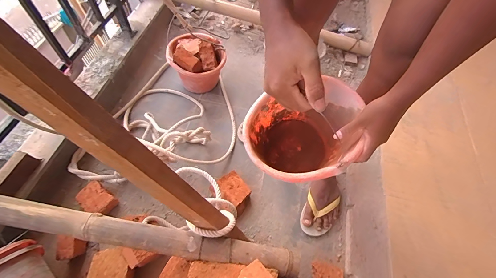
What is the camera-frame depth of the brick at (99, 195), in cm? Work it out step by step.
Opposite edges: (83, 187), (109, 212)
Physical size parallel to the image plane: about 11.6 cm
Size in the image = sqrt((109 - 83)^2 + (212 - 187)^2) = 36 px
Focal length: about 250 px
Distance from the camera = focal length * physical size / size in the image = 250 * 11.6 / 36 = 80.6 cm
